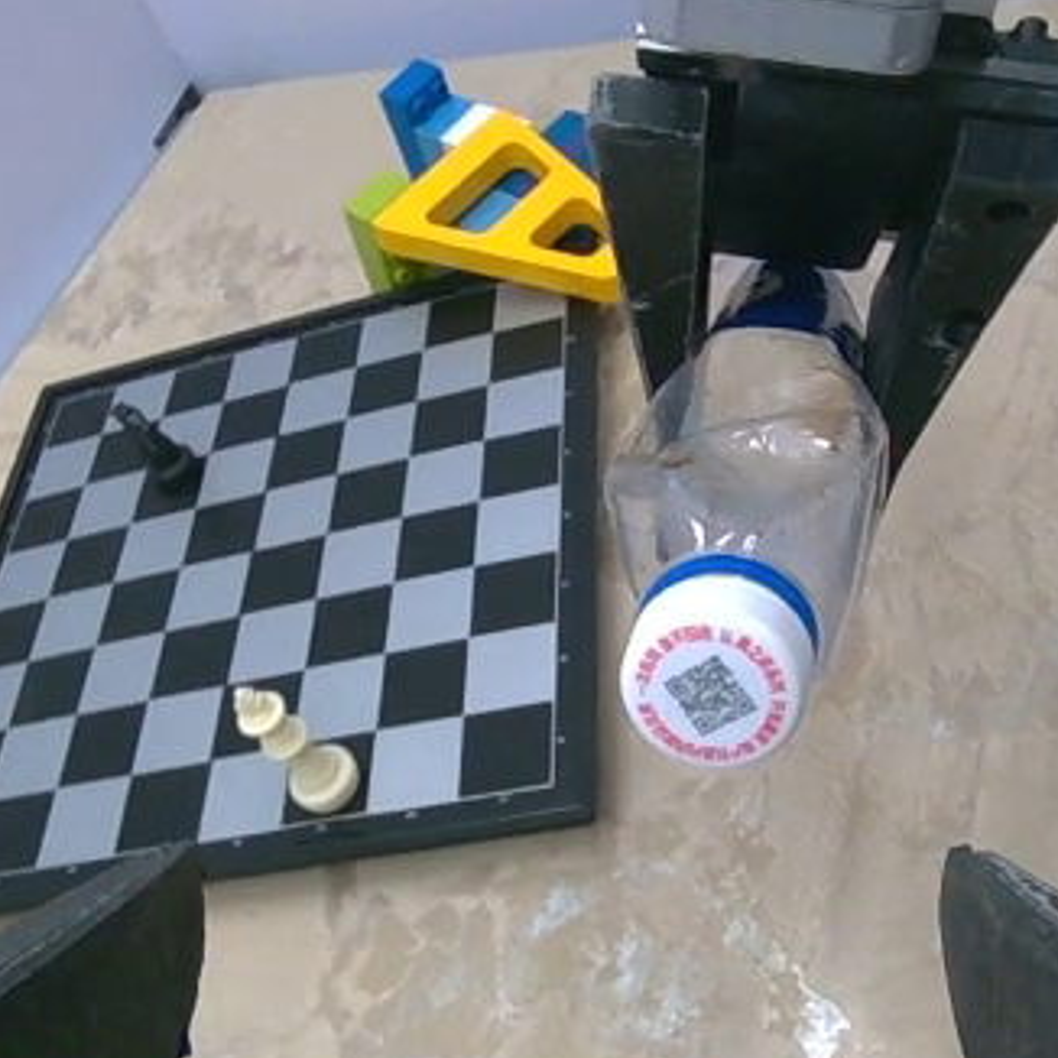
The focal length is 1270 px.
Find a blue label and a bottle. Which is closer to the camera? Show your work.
Blue label: pixel (780, 293), depth ≈ 28.5 cm
Bottle: pixel (751, 485), depth ≈ 22.4 cm
Compare the depths: 22.4 < 28.5
Closer: bottle
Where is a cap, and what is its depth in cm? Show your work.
Location: (722, 657)
Edges: (692, 760), (749, 560)
Size in pixels = √((749 - 692)² + (760 - 560)²) = 208 px
Real size ≈ 3.3 cm
Depth = focal length · real size / size in pixels = 1270 · 3.3 / 208 = 20.1 cm
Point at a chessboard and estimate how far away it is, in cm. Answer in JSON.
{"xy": [374, 543], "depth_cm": 53.5}
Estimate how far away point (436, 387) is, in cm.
58.2
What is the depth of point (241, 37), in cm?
86.1
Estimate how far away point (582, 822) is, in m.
0.44
